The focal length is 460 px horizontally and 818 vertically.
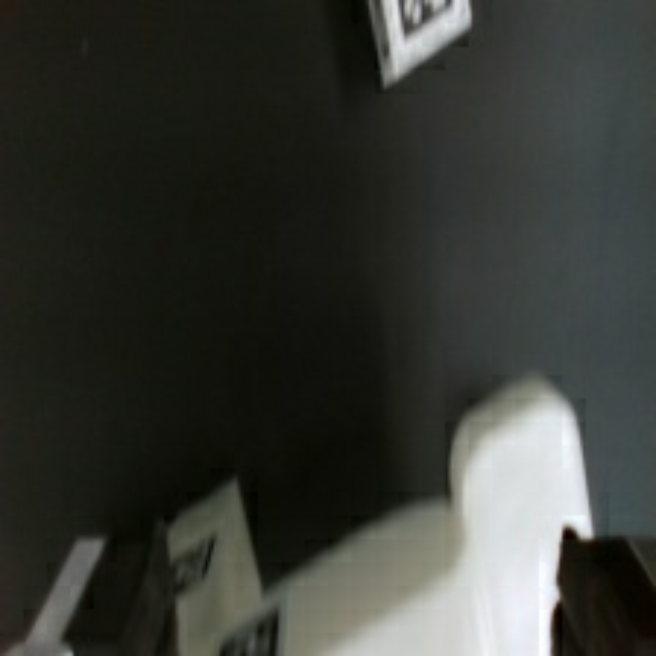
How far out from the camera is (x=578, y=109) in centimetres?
21.0

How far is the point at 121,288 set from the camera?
0.210 metres

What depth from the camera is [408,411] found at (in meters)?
0.223

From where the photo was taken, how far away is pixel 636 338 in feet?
0.733

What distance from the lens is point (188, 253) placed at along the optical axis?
0.209m

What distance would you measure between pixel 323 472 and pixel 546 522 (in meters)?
0.114

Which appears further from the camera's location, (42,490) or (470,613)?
(42,490)

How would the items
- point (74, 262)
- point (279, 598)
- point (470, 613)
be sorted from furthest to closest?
point (74, 262), point (279, 598), point (470, 613)

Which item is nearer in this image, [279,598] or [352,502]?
[279,598]

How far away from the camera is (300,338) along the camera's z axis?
0.709 feet

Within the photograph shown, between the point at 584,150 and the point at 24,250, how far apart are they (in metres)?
0.253

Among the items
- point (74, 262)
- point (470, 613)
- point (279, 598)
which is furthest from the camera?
point (74, 262)

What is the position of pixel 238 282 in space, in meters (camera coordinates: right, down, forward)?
(-0.043, -0.010, 0.212)

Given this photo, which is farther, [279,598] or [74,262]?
[74,262]

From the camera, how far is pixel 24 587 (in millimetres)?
224

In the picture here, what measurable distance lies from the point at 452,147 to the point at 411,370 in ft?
0.199

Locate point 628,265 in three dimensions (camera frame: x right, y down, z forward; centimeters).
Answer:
(13.9, -1.5, 21.9)

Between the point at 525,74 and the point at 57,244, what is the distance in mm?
212

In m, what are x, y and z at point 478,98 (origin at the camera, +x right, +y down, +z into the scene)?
(0.065, -0.057, 0.207)

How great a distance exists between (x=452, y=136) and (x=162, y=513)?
0.169 m

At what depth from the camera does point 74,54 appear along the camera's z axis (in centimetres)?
19.7

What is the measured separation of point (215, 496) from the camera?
22.2 centimetres

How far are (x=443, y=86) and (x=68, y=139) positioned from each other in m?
0.164
